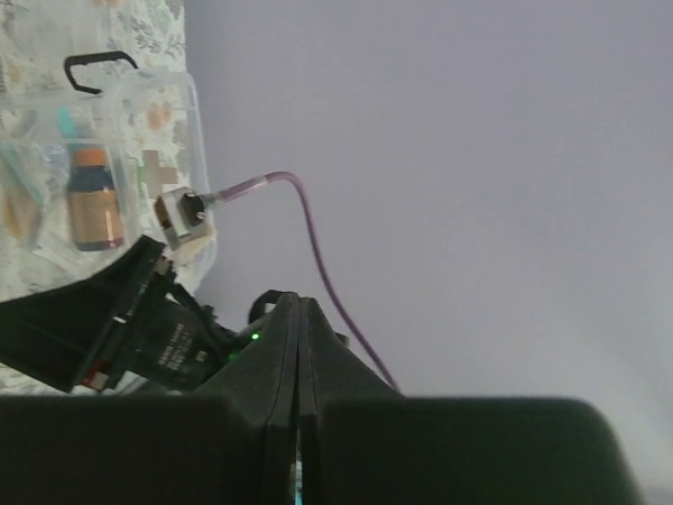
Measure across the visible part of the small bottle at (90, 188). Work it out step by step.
True size ≈ 10.0 cm
Edge pixels: (85, 148), (99, 249)
Size in the image = √((99 - 85)² + (249 - 148)²) = 102 px
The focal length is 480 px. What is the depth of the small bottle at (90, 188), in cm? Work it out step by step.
Distance = focal length × true size / size in the image = 480 × 10.0 / 102 = 47.1 cm
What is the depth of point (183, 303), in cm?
33.5
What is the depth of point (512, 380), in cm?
83.7
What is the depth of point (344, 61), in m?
0.79
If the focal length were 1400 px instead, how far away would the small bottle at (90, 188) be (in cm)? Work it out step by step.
Distance = focal length × true size / size in the image = 1400 × 10.0 / 102 = 137.3 cm
